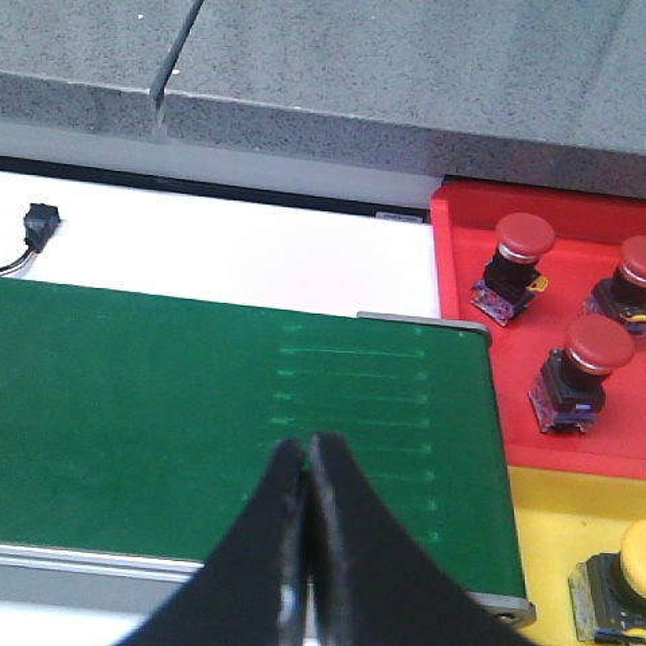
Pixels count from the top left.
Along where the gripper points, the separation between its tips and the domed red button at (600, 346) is 242 millimeters.
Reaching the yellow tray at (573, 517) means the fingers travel 150 millimeters right, 176 millimeters down and 219 millimeters forward.
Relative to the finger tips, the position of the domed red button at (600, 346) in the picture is higher.
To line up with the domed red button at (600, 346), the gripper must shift right.
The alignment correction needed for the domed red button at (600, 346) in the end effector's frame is 160 millimeters right and 79 millimeters down.
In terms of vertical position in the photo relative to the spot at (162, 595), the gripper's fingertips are further up.
